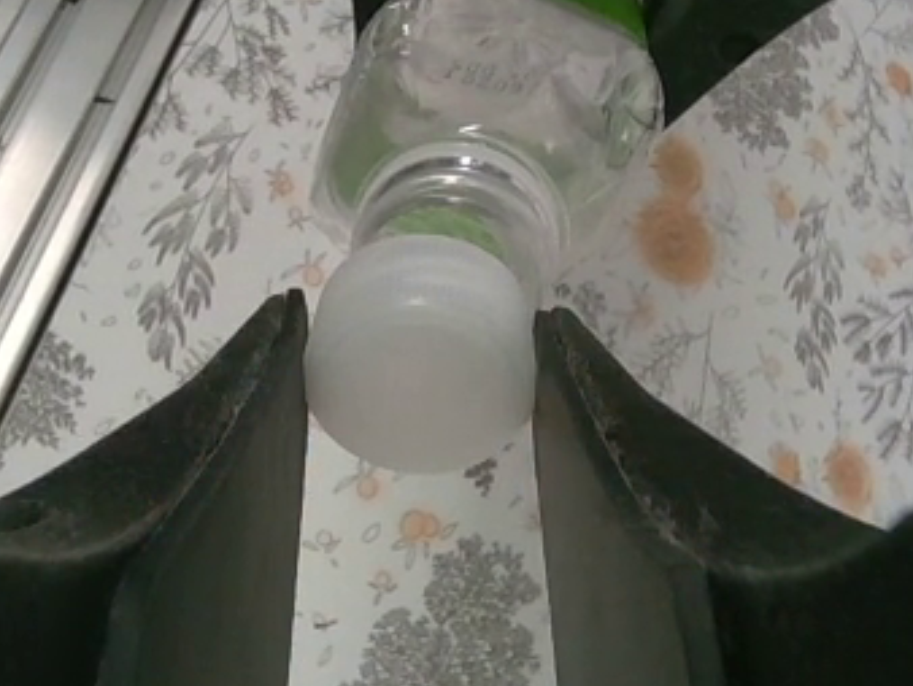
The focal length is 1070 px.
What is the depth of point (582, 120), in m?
0.186
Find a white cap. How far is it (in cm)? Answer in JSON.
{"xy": [422, 325], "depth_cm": 13.6}
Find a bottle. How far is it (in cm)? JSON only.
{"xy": [495, 117], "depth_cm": 18.0}
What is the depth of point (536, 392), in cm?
14.4
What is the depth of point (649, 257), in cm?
51.9
